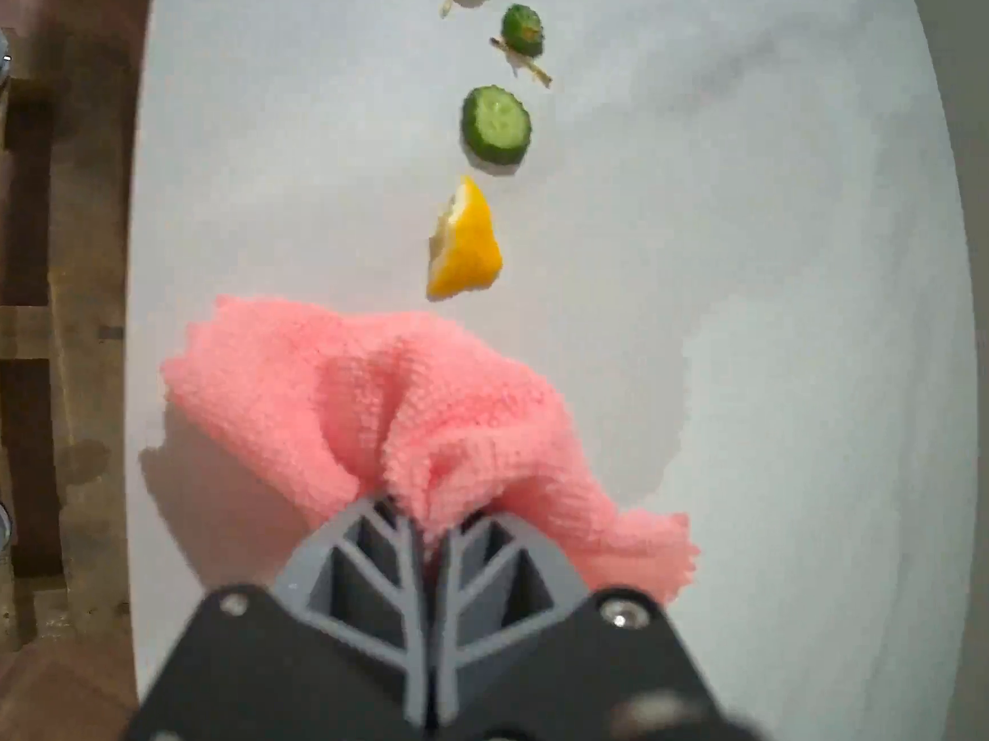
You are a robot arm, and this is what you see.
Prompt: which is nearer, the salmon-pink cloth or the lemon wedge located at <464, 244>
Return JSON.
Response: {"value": "salmon-pink cloth"}

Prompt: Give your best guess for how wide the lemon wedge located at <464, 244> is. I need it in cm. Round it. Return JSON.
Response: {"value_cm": 2}

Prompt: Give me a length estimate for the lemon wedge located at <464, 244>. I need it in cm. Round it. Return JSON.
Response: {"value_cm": 4}

